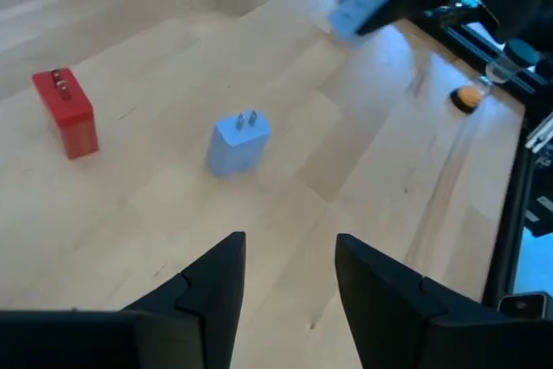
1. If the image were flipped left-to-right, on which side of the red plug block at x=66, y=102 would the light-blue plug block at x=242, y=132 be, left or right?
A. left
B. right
A. left
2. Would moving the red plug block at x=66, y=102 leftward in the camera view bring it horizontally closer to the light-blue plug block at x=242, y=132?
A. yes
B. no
B. no
